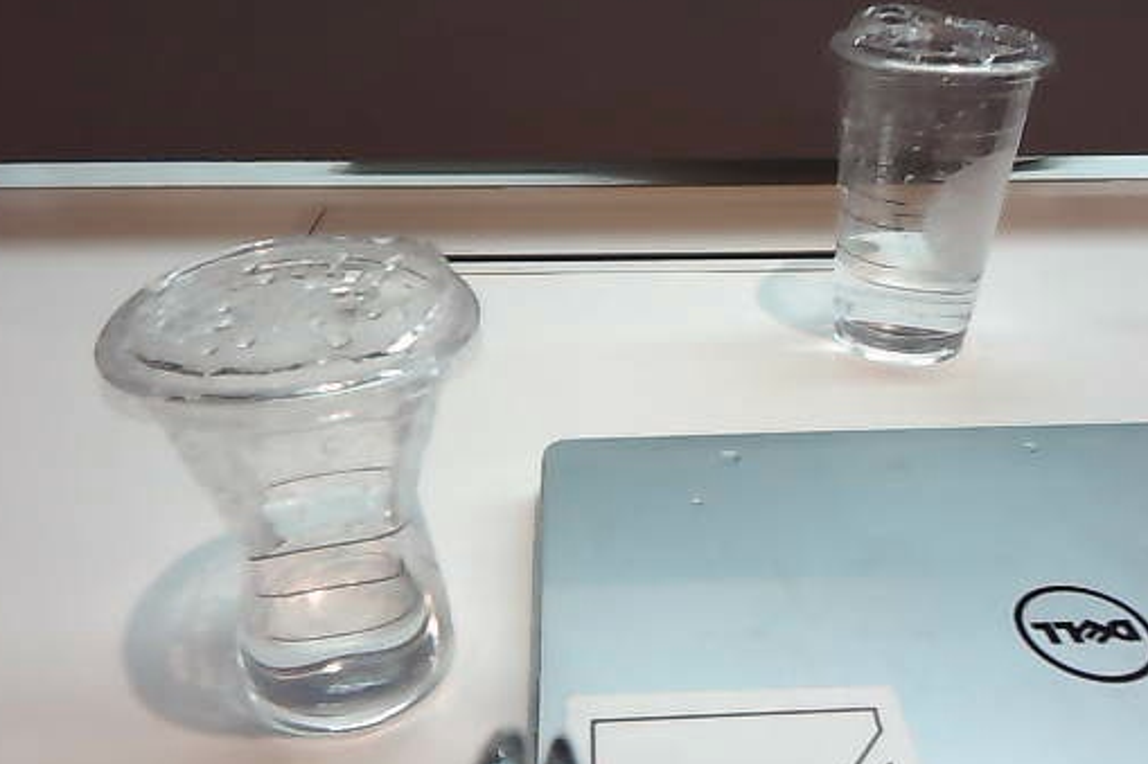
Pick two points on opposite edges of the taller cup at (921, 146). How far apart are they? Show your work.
Real size: about 16.1 cm
Edge pixels: (878, 359), (949, 15)
Size in pixels = sqrt((949 - 878)^2 + (359 - 15)^2) = 351 px
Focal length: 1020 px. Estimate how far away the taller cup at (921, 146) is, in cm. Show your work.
Distance = focal length * real size / size in pixels = 1020 * 16.1 / 351 = 46.8 cm
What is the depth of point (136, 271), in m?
0.585
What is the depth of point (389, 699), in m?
0.300
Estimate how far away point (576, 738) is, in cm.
26.9
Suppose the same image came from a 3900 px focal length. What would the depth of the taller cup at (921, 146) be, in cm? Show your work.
Distance = focal length * real size / size in pixels = 3900 * 16.1 / 351 = 178.9 cm
